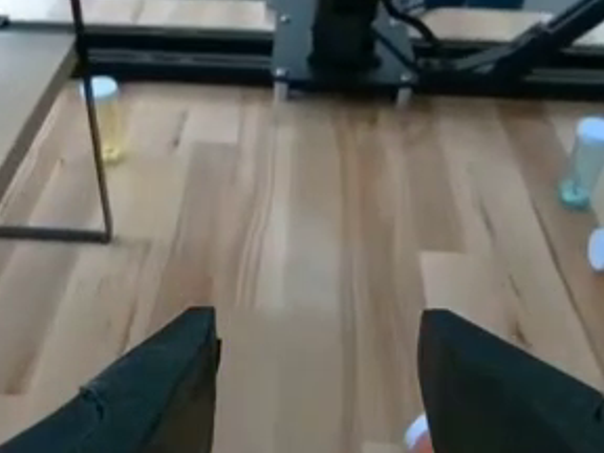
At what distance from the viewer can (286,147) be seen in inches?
20.96

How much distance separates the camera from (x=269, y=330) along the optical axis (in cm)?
39.4

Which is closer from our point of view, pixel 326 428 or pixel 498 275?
pixel 326 428

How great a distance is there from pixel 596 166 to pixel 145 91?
1.194ft

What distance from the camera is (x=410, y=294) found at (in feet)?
1.382

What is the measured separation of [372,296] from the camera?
418 mm

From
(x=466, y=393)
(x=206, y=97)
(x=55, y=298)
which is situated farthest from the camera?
(x=206, y=97)

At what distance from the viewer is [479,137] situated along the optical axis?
555mm

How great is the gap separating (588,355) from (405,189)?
17.1cm

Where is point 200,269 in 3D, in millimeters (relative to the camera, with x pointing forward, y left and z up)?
(428, 65, -27)

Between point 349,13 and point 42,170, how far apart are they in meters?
0.277

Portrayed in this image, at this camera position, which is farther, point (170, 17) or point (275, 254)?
point (170, 17)

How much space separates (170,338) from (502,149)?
49.1cm

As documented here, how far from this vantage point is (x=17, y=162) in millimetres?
275

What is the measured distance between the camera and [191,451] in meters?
0.081

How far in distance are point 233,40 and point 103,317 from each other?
12.86 inches

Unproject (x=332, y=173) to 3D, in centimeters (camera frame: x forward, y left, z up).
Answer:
(50.9, -2.2, 4.0)

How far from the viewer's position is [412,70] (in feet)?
1.922

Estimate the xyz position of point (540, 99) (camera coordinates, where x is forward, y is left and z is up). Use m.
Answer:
(0.603, -0.207, 0.111)

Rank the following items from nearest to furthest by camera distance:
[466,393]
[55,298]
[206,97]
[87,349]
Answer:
[466,393] < [87,349] < [55,298] < [206,97]

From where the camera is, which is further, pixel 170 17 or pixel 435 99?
pixel 170 17

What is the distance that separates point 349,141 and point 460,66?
13.0 cm

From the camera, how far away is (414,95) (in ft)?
1.965
